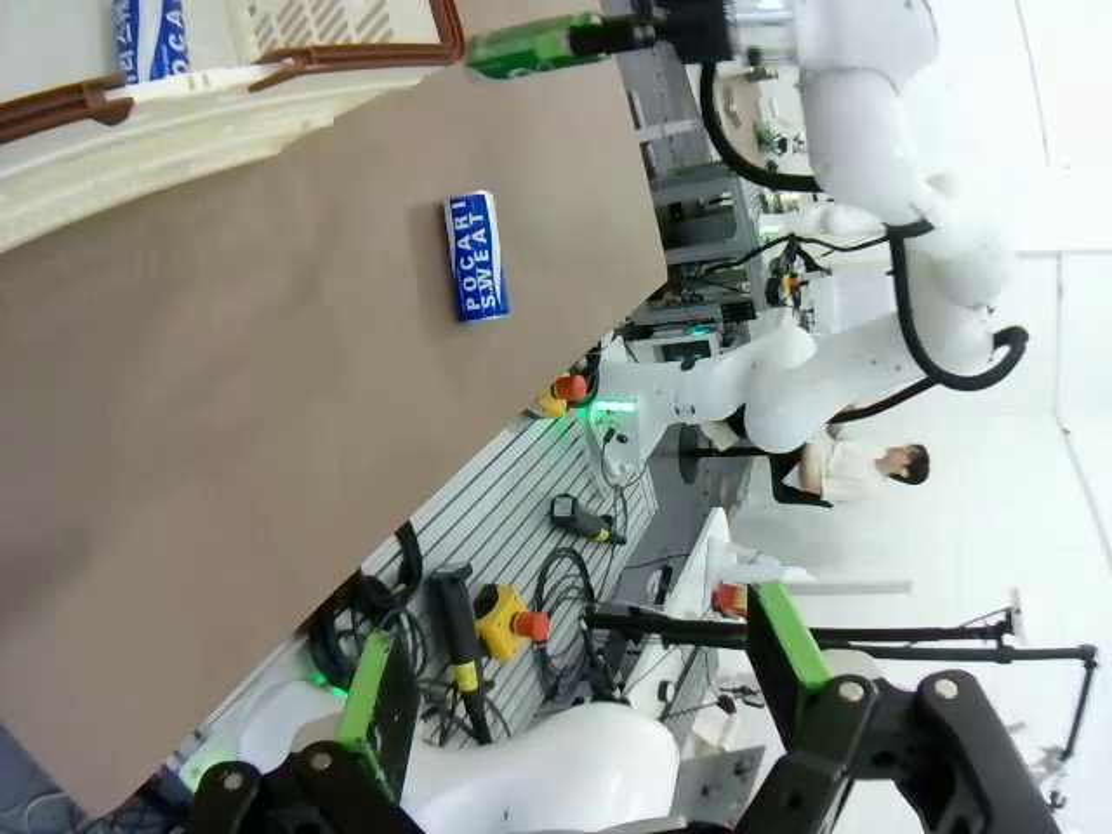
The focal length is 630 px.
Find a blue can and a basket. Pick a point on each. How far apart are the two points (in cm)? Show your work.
Blue can: pixel (475, 256), depth ~ 61.6 cm
Basket: pixel (209, 124), depth ~ 25.5 cm
Offset in the image plane ~ 9.4 cm
Depth offset = 61.6 - 25.5 = 36.1 cm
Straight-line distance = sqrt(offset in the image plane**2 + depth offset**2) = sqrt(9.4**2 + 36.1**2) = 37.3 cm
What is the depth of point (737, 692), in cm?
155.8
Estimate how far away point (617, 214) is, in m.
1.004
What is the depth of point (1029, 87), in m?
2.854
